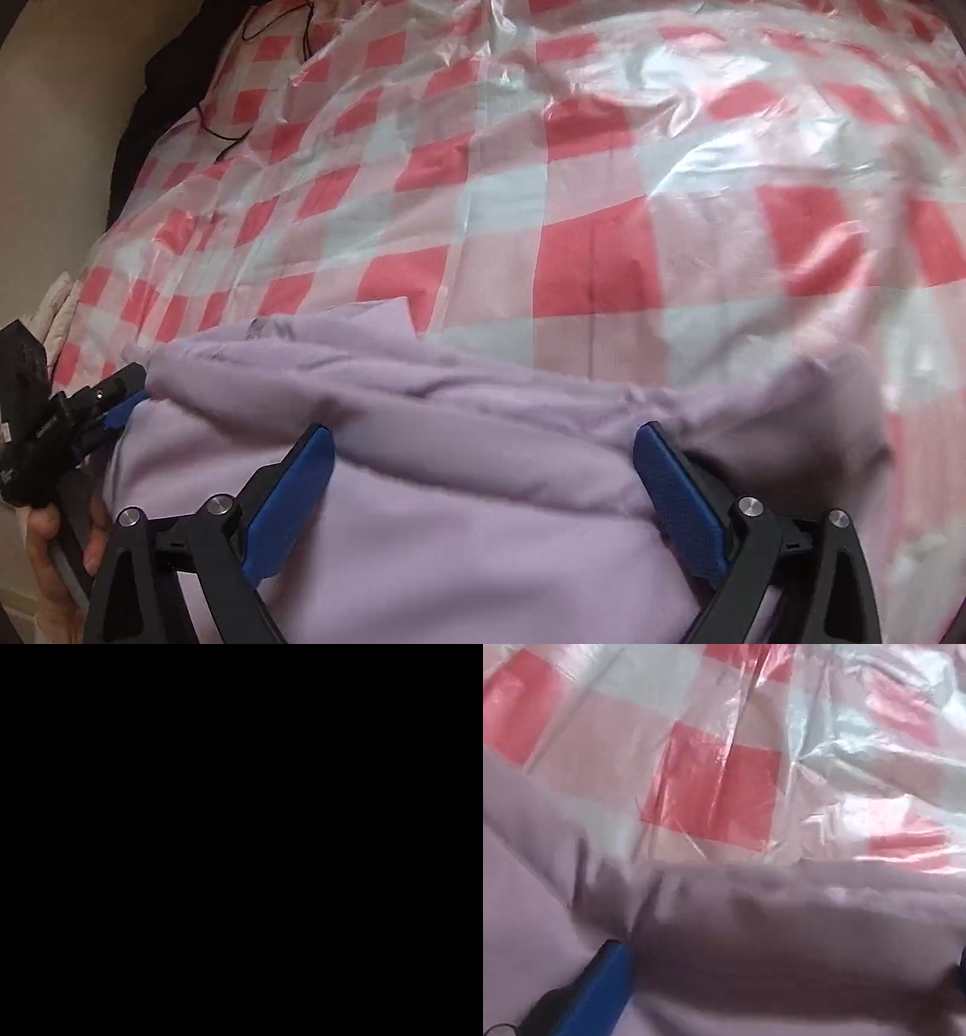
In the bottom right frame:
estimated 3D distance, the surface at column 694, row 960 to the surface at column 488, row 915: 60 millimeters.
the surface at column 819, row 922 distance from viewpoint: 116 millimeters.
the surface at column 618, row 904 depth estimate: 126 millimeters.
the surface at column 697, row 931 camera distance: 120 millimeters.
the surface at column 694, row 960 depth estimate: 121 millimeters.
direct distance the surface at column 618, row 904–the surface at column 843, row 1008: 70 millimeters.
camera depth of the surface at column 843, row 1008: 114 millimeters.
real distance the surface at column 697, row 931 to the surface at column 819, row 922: 33 millimeters.
